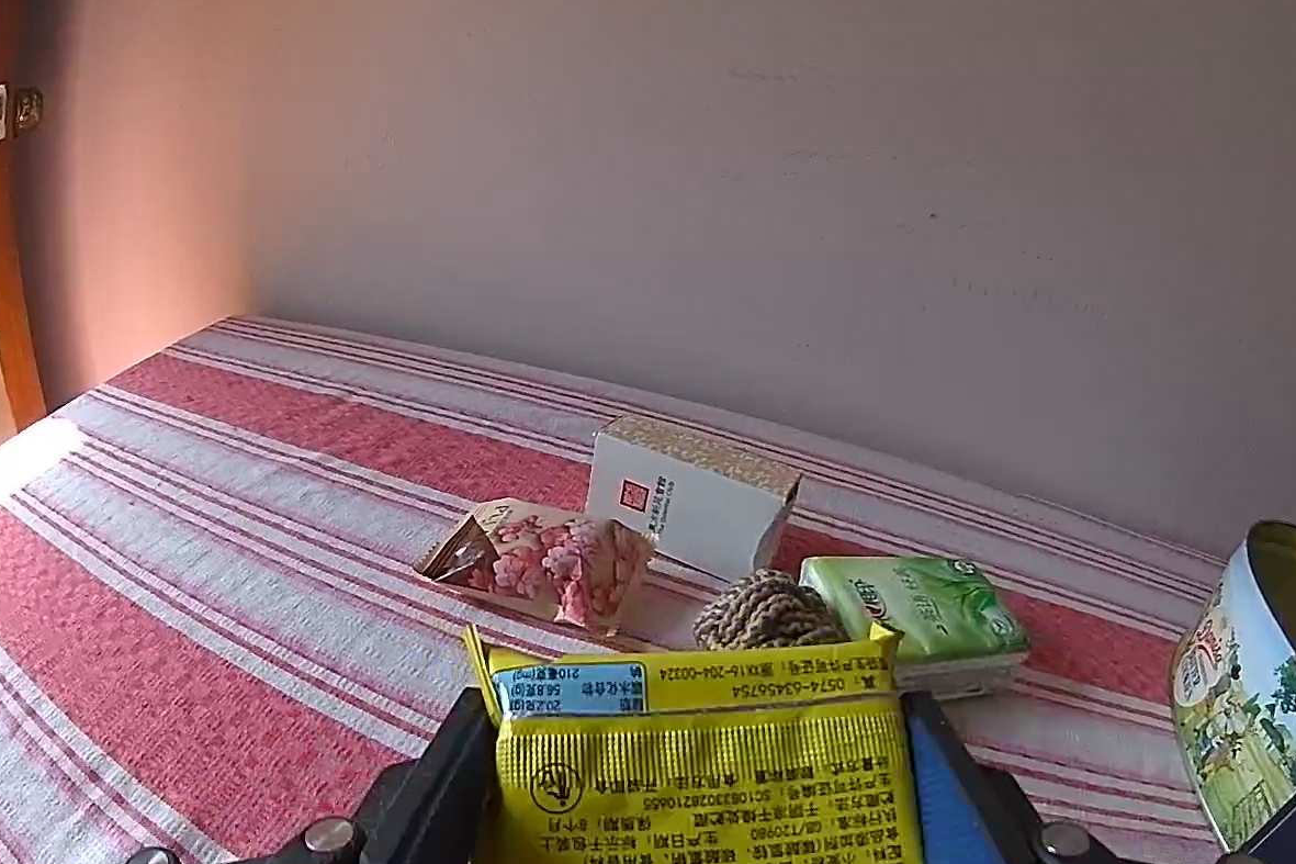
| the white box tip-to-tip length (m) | 0.076 |
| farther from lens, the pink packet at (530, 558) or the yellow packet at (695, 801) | pink packet |
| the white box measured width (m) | 0.047 |
